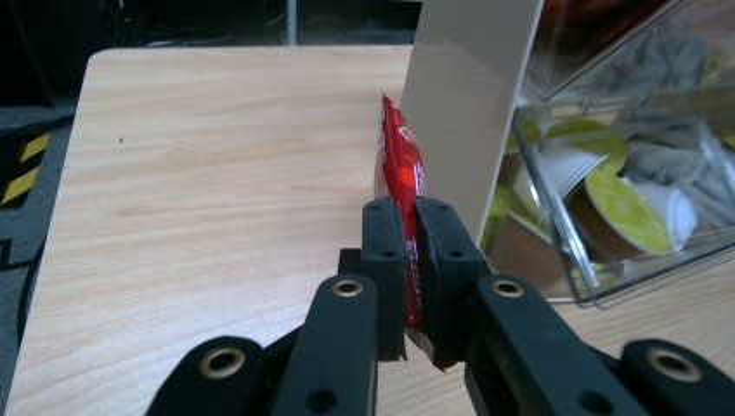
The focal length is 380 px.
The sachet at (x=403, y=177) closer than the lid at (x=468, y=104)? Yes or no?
Yes.

